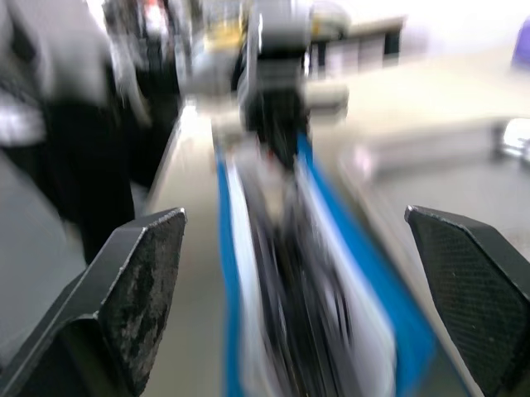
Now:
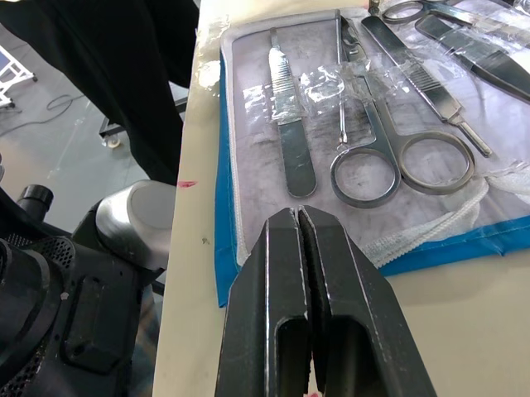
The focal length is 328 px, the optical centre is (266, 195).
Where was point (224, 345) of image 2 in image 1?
on the gripper
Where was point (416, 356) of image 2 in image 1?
on the gripper
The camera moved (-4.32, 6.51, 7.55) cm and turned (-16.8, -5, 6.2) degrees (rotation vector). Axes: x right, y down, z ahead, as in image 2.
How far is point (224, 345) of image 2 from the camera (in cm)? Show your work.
In image 1: it moves with the camera, so can't triangulate
Depth ≈ 5.6 cm
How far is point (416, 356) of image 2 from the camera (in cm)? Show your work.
In image 1: it moves with the camera, so can't triangulate
Depth ≈ 5.5 cm
